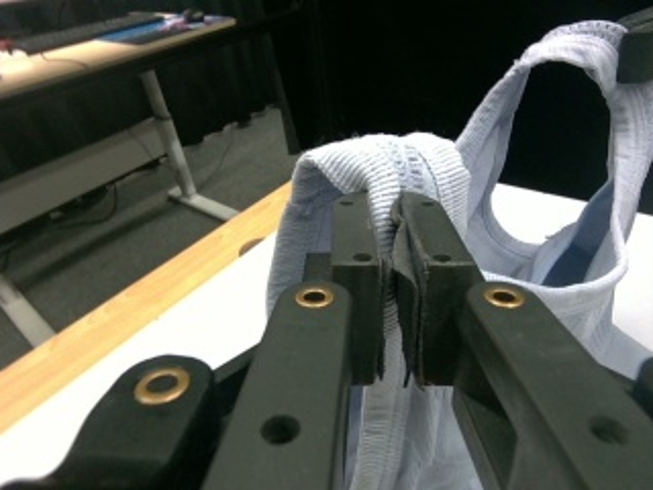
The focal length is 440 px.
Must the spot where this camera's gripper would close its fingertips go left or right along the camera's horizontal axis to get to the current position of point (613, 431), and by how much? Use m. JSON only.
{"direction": "right", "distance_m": 0.020}

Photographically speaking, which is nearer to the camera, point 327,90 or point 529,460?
point 529,460

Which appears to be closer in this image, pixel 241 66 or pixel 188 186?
pixel 188 186

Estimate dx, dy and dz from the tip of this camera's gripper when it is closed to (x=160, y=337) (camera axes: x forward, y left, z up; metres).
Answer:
(0.324, 0.169, -0.093)

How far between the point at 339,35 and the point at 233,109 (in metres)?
1.412

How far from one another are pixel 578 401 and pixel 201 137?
256.1 cm

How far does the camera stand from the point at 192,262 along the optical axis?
0.556 metres

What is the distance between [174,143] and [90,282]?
61.2 centimetres

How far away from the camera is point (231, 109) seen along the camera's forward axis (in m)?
2.540

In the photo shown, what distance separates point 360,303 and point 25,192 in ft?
5.787

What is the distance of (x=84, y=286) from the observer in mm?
1632

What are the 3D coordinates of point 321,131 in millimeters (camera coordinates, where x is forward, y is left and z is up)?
(1465, 15, 373)

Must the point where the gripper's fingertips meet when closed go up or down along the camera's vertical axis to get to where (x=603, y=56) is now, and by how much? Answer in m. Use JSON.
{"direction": "up", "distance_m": 0.080}

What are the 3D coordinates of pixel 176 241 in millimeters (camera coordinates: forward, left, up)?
(1799, 593, 12)

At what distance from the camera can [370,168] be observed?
0.111 m

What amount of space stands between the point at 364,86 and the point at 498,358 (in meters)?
1.316

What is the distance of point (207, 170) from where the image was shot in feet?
7.375

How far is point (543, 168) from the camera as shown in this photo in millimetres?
820

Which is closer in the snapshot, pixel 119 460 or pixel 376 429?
pixel 119 460

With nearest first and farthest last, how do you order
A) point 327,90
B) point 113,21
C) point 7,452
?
point 7,452, point 327,90, point 113,21

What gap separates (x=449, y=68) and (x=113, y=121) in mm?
1362

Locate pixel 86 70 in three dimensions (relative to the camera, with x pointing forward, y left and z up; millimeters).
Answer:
(1040, 546, 399)

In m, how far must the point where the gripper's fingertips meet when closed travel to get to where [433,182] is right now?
0.025

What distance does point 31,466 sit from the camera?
341 millimetres

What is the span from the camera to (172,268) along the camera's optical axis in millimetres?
551

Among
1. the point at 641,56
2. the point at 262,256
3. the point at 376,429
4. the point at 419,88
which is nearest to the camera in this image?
the point at 376,429

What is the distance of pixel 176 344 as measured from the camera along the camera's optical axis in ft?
1.385
